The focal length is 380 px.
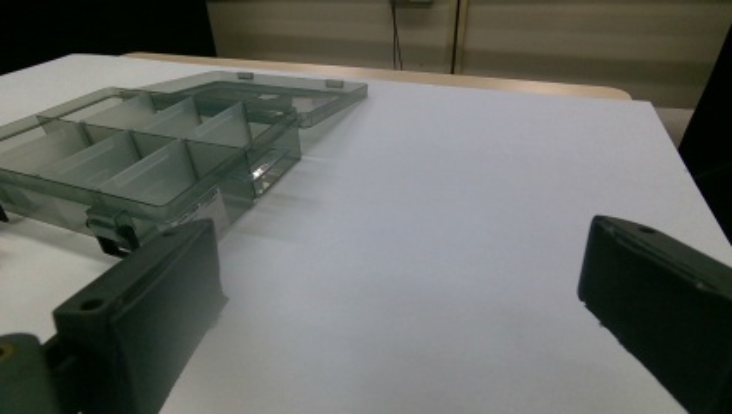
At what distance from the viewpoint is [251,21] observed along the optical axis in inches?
62.45

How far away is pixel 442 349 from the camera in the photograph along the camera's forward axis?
0.16 m

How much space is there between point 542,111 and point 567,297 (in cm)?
22.1

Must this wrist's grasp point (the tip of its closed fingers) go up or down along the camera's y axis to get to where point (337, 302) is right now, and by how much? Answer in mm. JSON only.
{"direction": "down", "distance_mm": 40}

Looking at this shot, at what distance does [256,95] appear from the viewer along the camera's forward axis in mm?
408

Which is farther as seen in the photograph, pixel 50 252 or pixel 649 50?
pixel 649 50

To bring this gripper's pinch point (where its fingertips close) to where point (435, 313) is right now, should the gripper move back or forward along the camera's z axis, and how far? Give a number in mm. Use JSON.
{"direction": "forward", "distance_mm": 60}

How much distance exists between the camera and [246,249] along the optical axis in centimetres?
21.4

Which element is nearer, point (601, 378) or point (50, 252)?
point (601, 378)

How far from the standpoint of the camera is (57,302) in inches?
7.47

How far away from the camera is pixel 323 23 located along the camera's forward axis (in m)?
1.51

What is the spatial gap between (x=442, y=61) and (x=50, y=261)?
4.902 feet

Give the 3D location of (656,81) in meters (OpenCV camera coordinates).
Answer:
(1.044, -0.447, 1.334)

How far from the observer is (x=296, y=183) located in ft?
0.87

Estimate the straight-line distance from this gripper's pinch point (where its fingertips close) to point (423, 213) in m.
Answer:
0.12

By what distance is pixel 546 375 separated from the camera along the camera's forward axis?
5.78 inches

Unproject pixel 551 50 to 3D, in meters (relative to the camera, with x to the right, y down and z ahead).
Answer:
(0.682, -0.571, 1.367)

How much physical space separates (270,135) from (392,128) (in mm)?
123

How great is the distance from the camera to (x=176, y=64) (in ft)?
1.70

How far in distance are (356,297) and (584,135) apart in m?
0.24

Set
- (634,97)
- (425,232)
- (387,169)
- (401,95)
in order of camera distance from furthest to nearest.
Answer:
(634,97) > (401,95) > (387,169) > (425,232)

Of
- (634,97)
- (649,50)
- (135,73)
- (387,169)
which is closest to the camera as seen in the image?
(387,169)

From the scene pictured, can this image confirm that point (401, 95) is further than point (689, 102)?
No

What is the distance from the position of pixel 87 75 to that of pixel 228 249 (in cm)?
46.6

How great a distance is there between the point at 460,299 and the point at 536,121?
21.5 cm

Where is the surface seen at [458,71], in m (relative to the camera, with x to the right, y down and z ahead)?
(0.372, -0.541, 1.499)

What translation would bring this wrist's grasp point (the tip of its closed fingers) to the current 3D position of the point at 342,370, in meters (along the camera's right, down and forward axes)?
(-0.018, 0.061, 0.041)
